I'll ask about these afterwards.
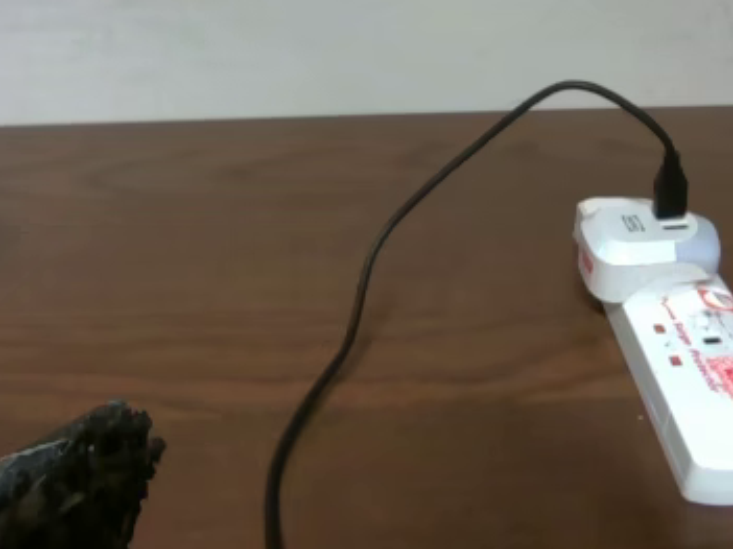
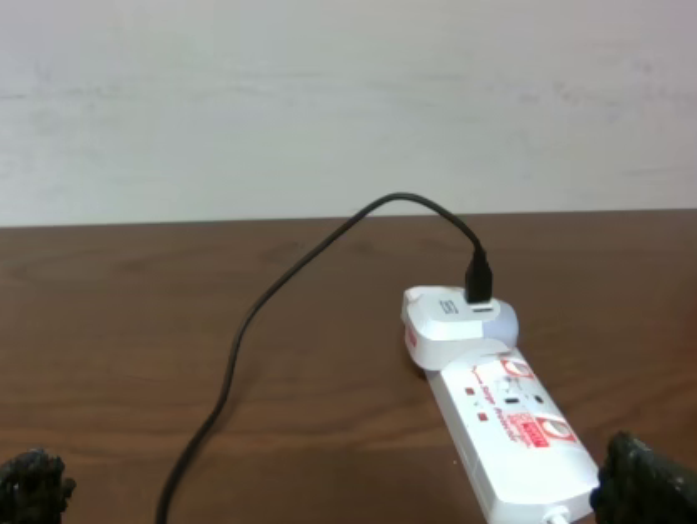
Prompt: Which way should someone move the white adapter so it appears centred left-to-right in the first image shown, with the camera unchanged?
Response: left

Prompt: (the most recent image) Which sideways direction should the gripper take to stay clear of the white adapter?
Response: left

